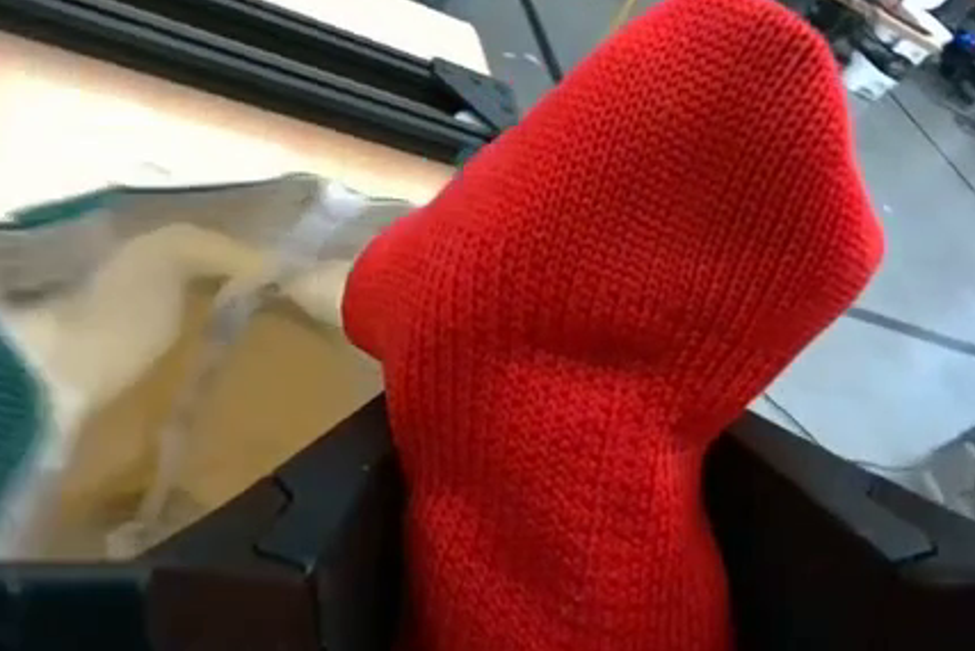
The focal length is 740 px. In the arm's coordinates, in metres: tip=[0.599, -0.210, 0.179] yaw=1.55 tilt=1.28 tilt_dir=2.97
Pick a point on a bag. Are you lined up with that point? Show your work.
Bag: at (115, 288)
Where the gripper would land if it went straight down: (538, 411)
Gap right in the picture ~ -0.063 m
Gap up in the picture ~ 0.023 m
Picture right, in the arm's axes = (cos(yaw), sin(yaw)) = (cos(1.55), sin(1.55)) = (0.021, 1.000)
Picture up, in the arm's axes = (-sin(yaw), cos(yaw)) = (-1.000, 0.021)
Move = gap right * picture right + gap up * picture up = -0.063 * (0.021, 1.000) + 0.023 * (-1.000, 0.021) = (-0.024, -0.063) m
New position = tip + move = (0.599, -0.210) + (-0.024, -0.063) = (0.575, -0.273) m
Length of the move = sqrt((-0.024)**2 + (-0.063)**2) = 0.067 m
Lined up (within 0.02 m)? 0.067 >= 0.02, so no
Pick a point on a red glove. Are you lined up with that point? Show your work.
Red glove: at (592, 300)
Where the gripper would land if it went straight down: (538, 411)
Gap right in the picture ~ -0.014 m (measured in the arm's xy plane; from this camera angle, the point appears right of the landing spot)
Gap up in the picture ~ -0.016 m (measured in the arm's xy plane; from this camera angle, the point appears above the landing spot)
Picture right, in the arm's axes = (cos(yaw), sin(yaw)) = (cos(1.55), sin(1.55)) = (0.021, 1.000)
Picture up, in the arm's axes = (-sin(yaw), cos(yaw)) = (-1.000, 0.021)
Move = gap right * picture right + gap up * picture up = -0.014 * (0.021, 1.000) + (-0.016) * (-1.000, 0.021) = (0.016, -0.014) m
New position = tip + move = (0.599, -0.210) + (0.016, -0.014) = (0.615, -0.224) m
Length of the move = sqrt(0.016**2 + (-0.014)**2) = 0.021 m
Lined up (within 0.02 m)? 0.021 >= 0.02, so no
